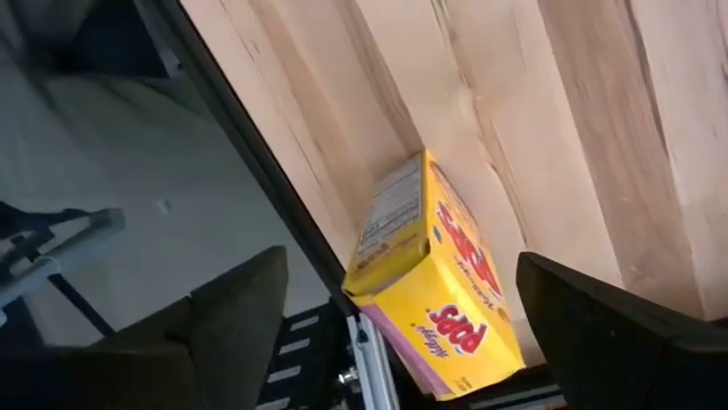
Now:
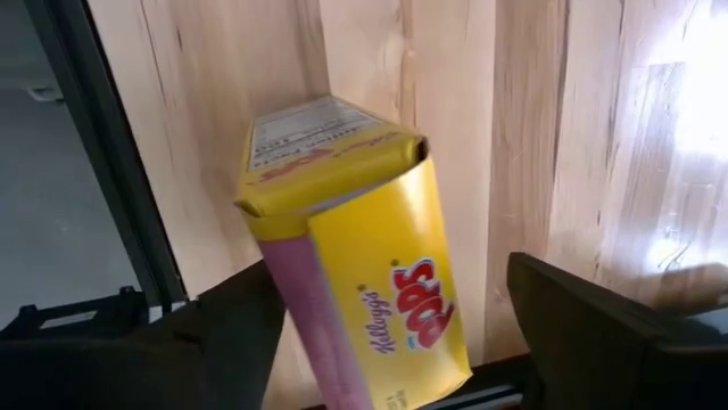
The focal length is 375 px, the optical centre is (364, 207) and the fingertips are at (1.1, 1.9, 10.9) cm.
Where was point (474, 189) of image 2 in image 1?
[575, 188]
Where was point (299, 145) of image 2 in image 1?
[380, 234]
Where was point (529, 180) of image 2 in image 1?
[636, 162]
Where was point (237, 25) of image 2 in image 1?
[350, 127]
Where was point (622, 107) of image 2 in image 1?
out of view
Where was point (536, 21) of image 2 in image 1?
[592, 22]
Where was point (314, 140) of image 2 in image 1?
[387, 230]
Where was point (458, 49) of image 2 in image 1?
[521, 78]
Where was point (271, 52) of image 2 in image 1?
[375, 135]
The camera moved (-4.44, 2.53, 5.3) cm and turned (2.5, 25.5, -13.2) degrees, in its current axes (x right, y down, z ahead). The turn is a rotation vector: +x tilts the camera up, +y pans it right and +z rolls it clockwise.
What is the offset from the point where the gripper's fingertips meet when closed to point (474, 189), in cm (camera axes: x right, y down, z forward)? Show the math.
In image 1: (575, 188)
Lens distortion: small
Corrected for the turn = (575, 188) rotated by (-2.5, -25.5, 13.2) degrees = (388, 231)
Parallax in x = 388 - 474 = -86 px
Pixels from centre = 388 - 364 = 24 px
Depth = (focal length × move right - pixels from centre × move ahead) / parallax = (375 × (-4.44) - 24 × 5.3) / (-86) = (-1665 - 127.2) / (-86) = -1792.2 / (-86) = 20.8 cm
Right of the camera = (x - centre x) × depth / focal length = (474 - 364) × 20.8 / 375 = 6.1 cm
Down from the camera = (y - centre y) × depth / focal length = (189 - 207) × 20.8 / 375 = -1.0 cm
Offset = (right, down, depth) - fingertips = (6.1, -1.0, 20.8) - (1.1, 1.9, 10.9) = (5.0, -2.9, 9.9) cm
Between the fingers? no
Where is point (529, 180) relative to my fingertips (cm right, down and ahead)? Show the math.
In image 1: (636, 162)
Lens distortion: small
Corrected for the turn = (636, 162) rotated by (-2.5, -25.5, 13.2) degrees = (435, 220)
Parallax in x = 435 - 529 = -94 px
Pixels from centre = 435 - 364 = 71 px
Depth = (focal length × move right - pixels from centre × move ahead) / parallax = (375 × (-4.44) - 71 × 5.3) / (-94) = (-1665 - 376.3) / (-94) = -2041.3 / (-94) = 21.7 cm
Right of the camera = (x - centre x) × depth / focal length = (529 - 364) × 21.7 / 375 = 9.5 cm
Down from the camera = (y - centre y) × depth / focal length = (180 - 207) × 21.7 / 375 = -1.6 cm
Offset = (right, down, depth) - fingertips = (9.5, -1.6, 21.7) - (1.1, 1.9, 10.9) = (8.4, -3.5, 10.8) cm
Between the fingers? no
